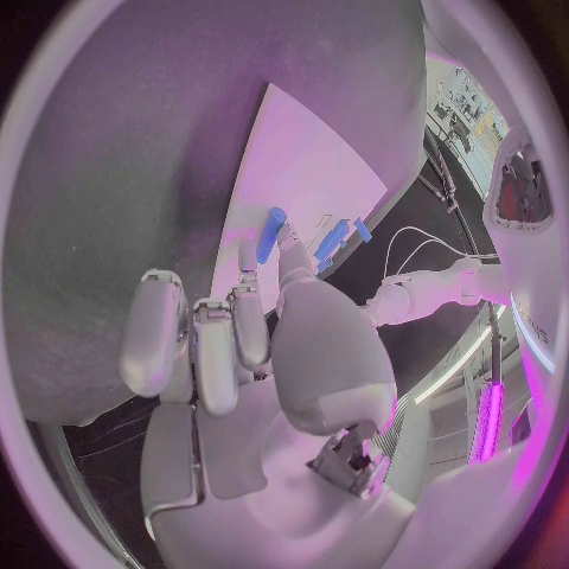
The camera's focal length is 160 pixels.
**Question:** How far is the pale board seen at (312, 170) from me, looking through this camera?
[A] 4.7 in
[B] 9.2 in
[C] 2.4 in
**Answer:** A

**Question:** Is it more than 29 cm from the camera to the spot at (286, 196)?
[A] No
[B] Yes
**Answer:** A

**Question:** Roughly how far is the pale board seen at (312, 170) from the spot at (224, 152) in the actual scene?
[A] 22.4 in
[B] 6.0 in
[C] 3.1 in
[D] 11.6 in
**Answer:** C

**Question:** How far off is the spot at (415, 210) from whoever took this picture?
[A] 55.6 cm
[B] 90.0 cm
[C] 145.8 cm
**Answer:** A

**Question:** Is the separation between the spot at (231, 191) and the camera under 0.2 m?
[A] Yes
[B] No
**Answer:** A

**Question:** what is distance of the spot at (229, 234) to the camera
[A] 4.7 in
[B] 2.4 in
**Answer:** A

